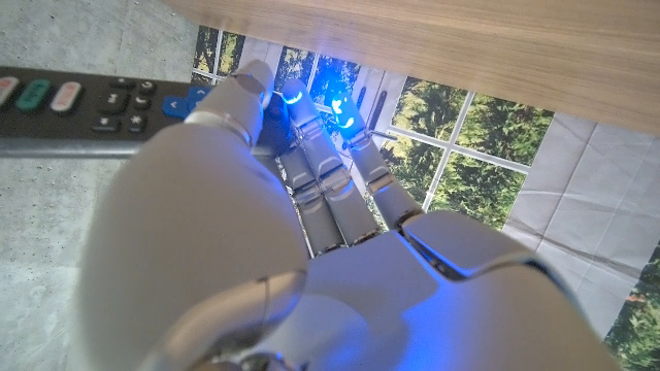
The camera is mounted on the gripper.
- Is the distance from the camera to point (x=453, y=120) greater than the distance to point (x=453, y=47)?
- Yep
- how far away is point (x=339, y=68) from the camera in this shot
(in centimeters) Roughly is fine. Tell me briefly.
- Somewhere near 50 cm.
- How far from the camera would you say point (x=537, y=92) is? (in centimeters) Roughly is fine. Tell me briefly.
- Somewhere near 31 cm.
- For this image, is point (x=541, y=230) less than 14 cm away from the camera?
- Nope
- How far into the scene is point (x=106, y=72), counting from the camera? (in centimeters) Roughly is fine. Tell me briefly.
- Somewhere near 62 cm.
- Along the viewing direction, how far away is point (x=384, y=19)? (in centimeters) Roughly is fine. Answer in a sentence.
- It's about 30 cm away.
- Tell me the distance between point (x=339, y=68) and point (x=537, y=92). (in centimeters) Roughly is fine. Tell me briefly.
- roughly 34 cm
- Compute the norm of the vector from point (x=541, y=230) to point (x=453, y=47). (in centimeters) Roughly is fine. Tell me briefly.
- Best guess: 28 cm.
